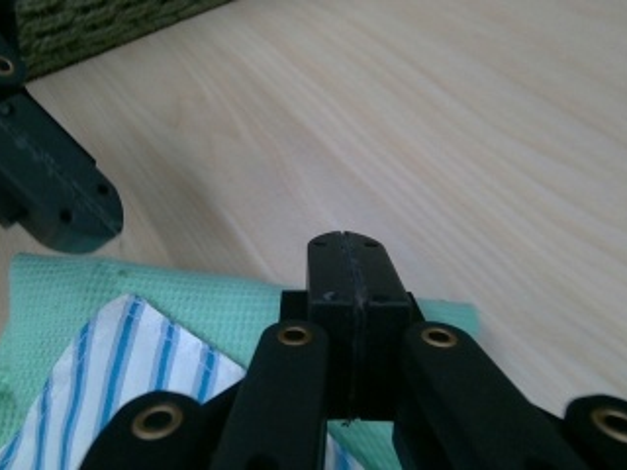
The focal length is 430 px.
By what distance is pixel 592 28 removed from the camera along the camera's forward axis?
0.860 ft

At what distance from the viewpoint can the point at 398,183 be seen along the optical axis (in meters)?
0.20

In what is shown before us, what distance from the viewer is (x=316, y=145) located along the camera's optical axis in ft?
0.72

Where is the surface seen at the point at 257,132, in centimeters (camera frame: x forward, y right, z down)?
(22.6, -3.0, -5.5)

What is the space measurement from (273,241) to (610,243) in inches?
5.59

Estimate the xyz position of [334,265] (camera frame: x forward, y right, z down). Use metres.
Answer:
(0.085, 0.004, 0.006)

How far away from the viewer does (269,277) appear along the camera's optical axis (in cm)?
17.9

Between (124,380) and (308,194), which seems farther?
(308,194)

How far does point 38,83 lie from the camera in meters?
0.26

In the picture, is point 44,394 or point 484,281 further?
point 484,281

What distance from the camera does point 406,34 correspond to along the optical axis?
10.55 inches

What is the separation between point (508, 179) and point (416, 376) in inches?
6.49

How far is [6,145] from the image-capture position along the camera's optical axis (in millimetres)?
97

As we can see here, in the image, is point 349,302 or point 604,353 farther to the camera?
point 604,353

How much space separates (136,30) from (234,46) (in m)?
0.07

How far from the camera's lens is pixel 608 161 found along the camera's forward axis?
20.5 cm

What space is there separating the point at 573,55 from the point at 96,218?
0.882ft
